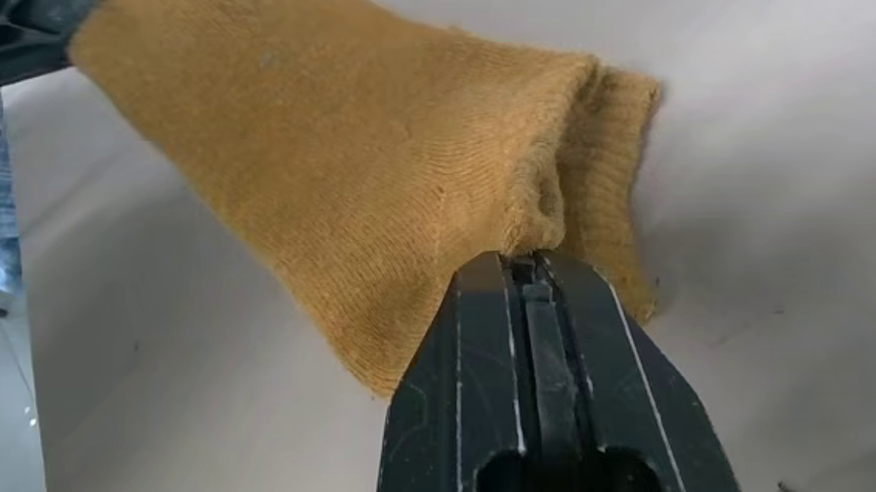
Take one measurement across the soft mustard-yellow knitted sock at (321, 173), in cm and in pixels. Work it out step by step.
True size ≈ 12.6 cm
Edges: (121, 112), (642, 273)
Size in pixels = √((642 - 121)² + (273 - 112)²) = 545 px
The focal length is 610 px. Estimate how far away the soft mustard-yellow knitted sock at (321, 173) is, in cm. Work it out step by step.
Depth = focal length × true size / size in pixels = 610 × 12.6 / 545 = 14.1 cm
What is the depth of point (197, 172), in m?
0.14
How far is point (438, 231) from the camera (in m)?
0.11
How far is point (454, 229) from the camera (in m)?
0.11
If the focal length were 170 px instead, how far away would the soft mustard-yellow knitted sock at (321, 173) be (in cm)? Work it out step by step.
Depth = focal length × true size / size in pixels = 170 × 12.6 / 545 = 3.9 cm
